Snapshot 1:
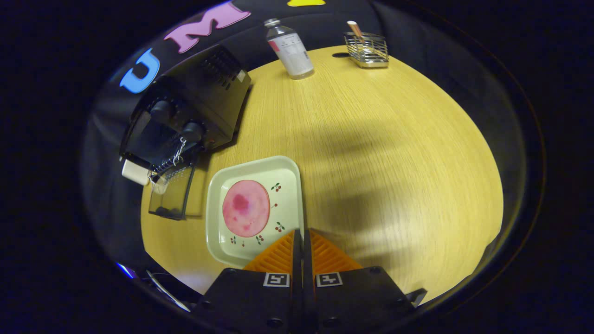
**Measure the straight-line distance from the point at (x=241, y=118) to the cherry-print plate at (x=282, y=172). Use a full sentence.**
The 3D distance between the point at (x=241, y=118) and the cherry-print plate at (x=282, y=172) comes to 20.3 cm.

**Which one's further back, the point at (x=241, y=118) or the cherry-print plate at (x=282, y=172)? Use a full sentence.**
Depth comparison of the point at (x=241, y=118) and the cherry-print plate at (x=282, y=172): the farther is the point at (x=241, y=118).

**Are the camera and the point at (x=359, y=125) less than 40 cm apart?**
Yes

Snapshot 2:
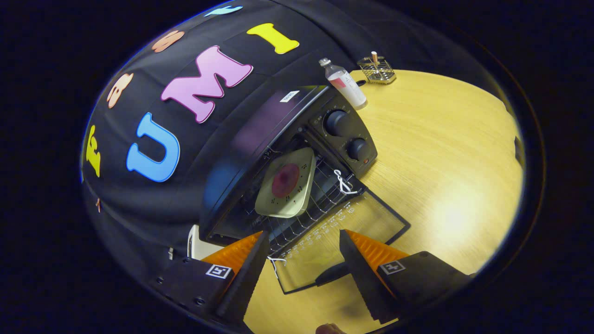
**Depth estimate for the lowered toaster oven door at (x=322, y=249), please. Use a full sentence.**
Measured from the camera, the lowered toaster oven door at (x=322, y=249) is 26.8 cm away.

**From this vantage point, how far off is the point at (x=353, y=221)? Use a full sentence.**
The camera sees the point at (x=353, y=221) at a depth of 26.4 cm.

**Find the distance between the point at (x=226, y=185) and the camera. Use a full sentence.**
Seen from the camera, the point at (x=226, y=185) lies at a depth of 19.1 cm.

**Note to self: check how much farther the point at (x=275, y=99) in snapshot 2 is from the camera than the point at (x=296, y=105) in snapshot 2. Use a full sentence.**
With the point at (x=296, y=105) in snapshot 2 set to zero depth, the point at (x=275, y=99) in snapshot 2 sits at 8.0 cm.

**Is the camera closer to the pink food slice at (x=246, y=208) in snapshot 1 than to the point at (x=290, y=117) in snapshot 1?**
Yes

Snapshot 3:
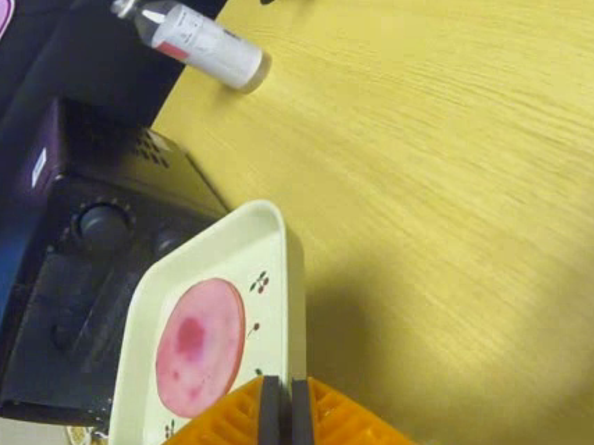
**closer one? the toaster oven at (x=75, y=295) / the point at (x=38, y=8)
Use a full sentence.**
In the comparison between the toaster oven at (x=75, y=295) and the point at (x=38, y=8), the closer to the camera is the toaster oven at (x=75, y=295).

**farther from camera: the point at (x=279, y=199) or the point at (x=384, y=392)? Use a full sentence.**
Of the point at (x=279, y=199) and the point at (x=384, y=392), the one with the larger depth is the point at (x=279, y=199).

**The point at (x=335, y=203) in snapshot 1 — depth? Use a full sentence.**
From where the picture was taken, the point at (x=335, y=203) in snapshot 1 is about 16.4 cm away.

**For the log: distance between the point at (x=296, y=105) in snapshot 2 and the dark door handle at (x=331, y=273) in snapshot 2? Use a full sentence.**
Measured in 3D, the distance from the point at (x=296, y=105) in snapshot 2 to the dark door handle at (x=331, y=273) in snapshot 2 is 32.8 cm.

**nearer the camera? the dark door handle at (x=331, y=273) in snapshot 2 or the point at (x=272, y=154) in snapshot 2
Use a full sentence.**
Between the point at (x=272, y=154) in snapshot 2 and the dark door handle at (x=331, y=273) in snapshot 2, the nearer to the camera turns out to be the point at (x=272, y=154) in snapshot 2.

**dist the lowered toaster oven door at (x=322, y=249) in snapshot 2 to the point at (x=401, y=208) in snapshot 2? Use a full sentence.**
The Euclidean distance from the lowered toaster oven door at (x=322, y=249) in snapshot 2 to the point at (x=401, y=208) in snapshot 2 measures 17.5 cm.

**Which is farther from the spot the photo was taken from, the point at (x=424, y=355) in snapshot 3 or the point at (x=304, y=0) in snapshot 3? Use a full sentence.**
Checking the point at (x=424, y=355) in snapshot 3 against the point at (x=304, y=0) in snapshot 3, the farther from the camera turns out to be the point at (x=304, y=0) in snapshot 3.

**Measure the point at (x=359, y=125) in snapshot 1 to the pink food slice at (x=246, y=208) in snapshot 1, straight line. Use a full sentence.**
The Euclidean distance from the point at (x=359, y=125) in snapshot 1 to the pink food slice at (x=246, y=208) in snapshot 1 measures 20.4 cm.

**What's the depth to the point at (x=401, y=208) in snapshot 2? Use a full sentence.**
From where the picture was taken, the point at (x=401, y=208) in snapshot 2 is about 21.5 cm away.

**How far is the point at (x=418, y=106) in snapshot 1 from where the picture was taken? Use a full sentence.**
From where the picture was taken, the point at (x=418, y=106) in snapshot 1 is about 16.8 cm away.

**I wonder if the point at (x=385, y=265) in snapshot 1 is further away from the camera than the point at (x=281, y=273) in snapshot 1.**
Yes

